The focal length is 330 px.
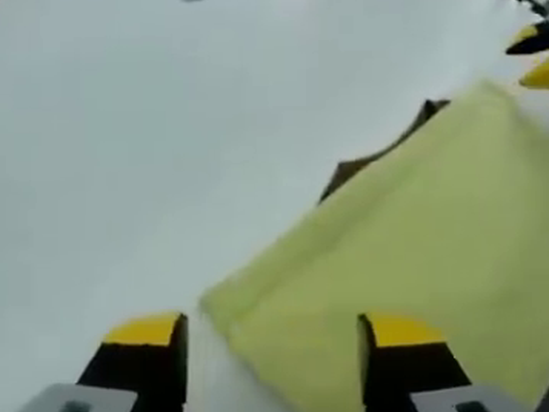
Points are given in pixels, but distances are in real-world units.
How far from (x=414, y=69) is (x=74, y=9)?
1.690ft

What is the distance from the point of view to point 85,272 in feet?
0.615

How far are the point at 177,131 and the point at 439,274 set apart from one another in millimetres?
221

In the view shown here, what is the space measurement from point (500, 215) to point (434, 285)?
0.092 metres

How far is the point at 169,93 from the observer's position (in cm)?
27.3

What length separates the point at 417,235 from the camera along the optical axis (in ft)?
0.678

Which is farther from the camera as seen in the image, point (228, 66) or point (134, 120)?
point (228, 66)

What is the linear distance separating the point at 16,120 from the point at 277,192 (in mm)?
288

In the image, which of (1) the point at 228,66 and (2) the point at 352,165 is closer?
(2) the point at 352,165

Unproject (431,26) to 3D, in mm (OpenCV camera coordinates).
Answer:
(221, -243, 366)

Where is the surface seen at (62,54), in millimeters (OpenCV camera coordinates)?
(-270, -186, 316)

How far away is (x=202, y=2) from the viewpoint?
1.228 feet

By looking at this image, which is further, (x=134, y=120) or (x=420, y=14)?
(x=420, y=14)

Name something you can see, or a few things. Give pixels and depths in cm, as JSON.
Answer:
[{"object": "pale yellow garment", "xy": [442, 242], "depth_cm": 20.5}, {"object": "dark brown sheet", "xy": [343, 176], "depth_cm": 22.9}, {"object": "white table", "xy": [74, 123], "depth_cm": 25.4}]

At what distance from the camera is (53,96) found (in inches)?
10.85

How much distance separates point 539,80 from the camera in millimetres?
214

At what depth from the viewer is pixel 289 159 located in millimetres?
238

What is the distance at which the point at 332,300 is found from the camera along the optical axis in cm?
18.3
